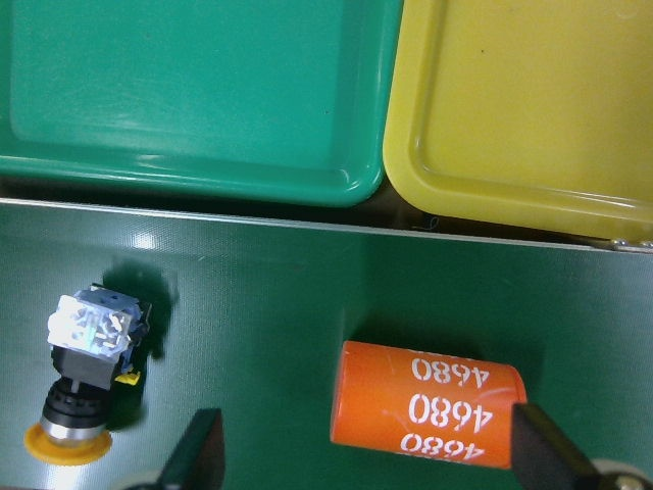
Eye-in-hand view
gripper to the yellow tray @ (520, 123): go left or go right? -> right
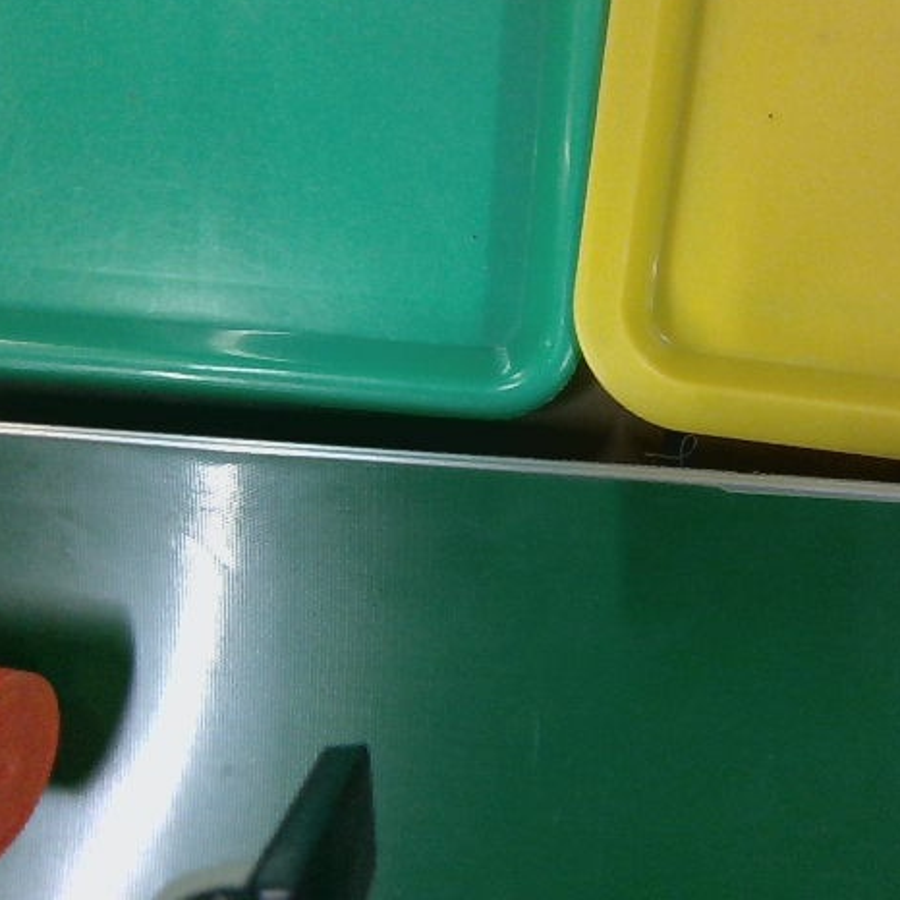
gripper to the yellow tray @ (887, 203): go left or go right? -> right
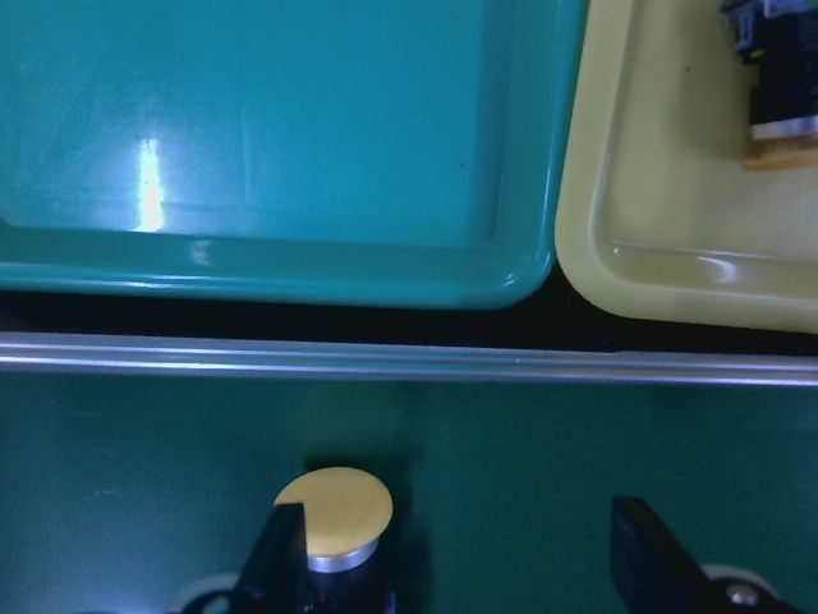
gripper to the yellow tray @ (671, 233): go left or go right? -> right
